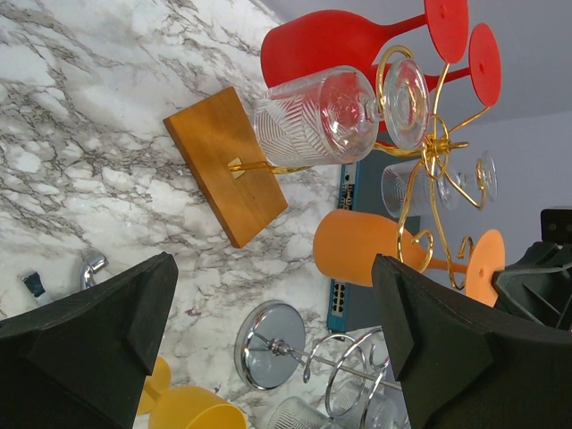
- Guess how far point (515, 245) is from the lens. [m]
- around 0.775 m
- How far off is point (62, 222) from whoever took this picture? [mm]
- around 385 mm
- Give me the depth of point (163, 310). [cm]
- around 13.8 cm
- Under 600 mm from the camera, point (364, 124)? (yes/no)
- yes
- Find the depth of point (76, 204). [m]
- around 0.394 m
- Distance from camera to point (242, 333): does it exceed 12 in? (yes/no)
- yes
